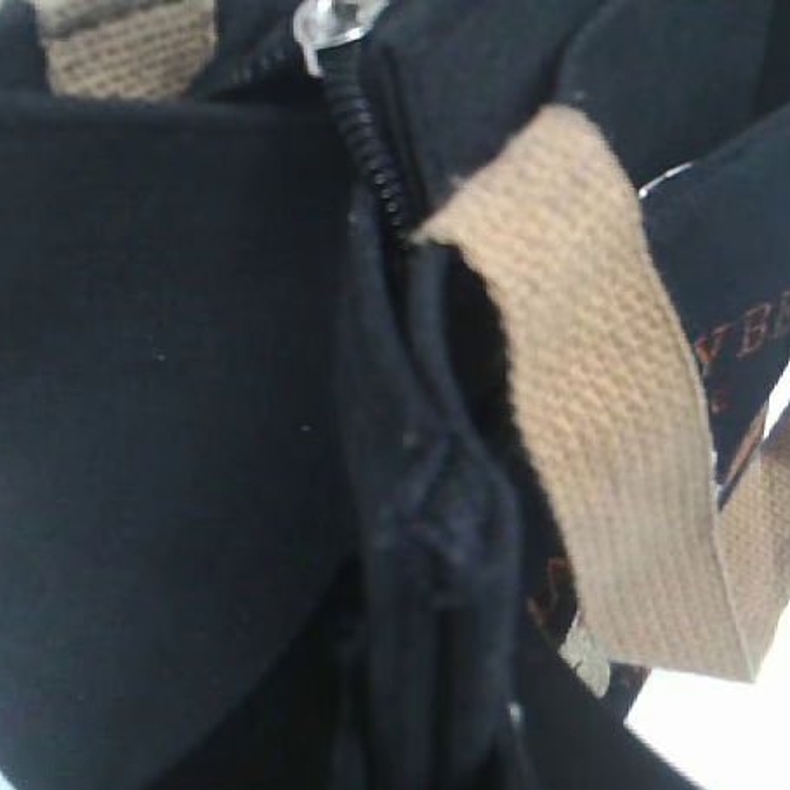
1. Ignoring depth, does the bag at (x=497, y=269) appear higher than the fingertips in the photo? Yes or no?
Yes.
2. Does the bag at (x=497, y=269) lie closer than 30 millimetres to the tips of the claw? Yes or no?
No.
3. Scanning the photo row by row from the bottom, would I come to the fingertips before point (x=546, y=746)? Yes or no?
No.
